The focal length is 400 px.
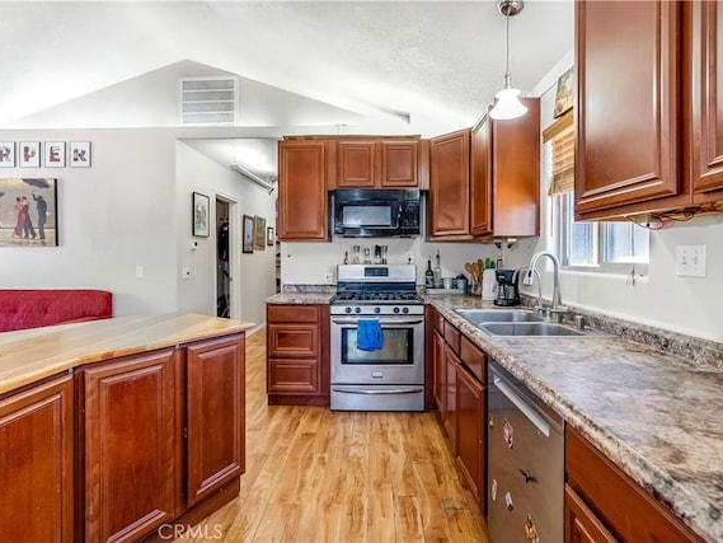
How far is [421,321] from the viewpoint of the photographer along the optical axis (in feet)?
10.3

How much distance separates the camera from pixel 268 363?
326 cm

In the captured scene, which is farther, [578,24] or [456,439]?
[456,439]

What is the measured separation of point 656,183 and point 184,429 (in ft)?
6.21

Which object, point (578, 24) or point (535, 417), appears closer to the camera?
point (535, 417)

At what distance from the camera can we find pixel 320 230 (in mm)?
3535

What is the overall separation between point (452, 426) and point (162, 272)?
3.20 metres

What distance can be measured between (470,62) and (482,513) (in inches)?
99.7

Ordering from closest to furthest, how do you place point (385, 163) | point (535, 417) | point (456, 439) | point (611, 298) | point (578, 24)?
point (535, 417) < point (578, 24) < point (611, 298) < point (456, 439) < point (385, 163)

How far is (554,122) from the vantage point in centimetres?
236

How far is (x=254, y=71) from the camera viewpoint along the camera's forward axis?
3811 millimetres

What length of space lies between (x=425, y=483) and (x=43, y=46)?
445cm

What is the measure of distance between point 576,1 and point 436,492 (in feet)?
7.37

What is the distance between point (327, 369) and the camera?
3.26m

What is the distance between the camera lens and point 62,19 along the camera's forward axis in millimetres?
3086

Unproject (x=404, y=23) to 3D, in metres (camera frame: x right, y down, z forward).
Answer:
(0.25, -1.46, 2.33)

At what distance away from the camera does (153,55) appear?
147 inches

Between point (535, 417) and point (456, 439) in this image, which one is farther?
point (456, 439)

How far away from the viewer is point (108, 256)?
4.05 meters

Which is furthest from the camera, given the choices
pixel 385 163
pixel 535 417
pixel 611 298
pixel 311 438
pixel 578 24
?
pixel 385 163

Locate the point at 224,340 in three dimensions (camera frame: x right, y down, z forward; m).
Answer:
(-0.66, 0.33, 1.90)

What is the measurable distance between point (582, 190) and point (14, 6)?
13.2 feet

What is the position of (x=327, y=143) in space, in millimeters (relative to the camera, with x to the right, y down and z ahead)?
(-305, -1136, 3502)
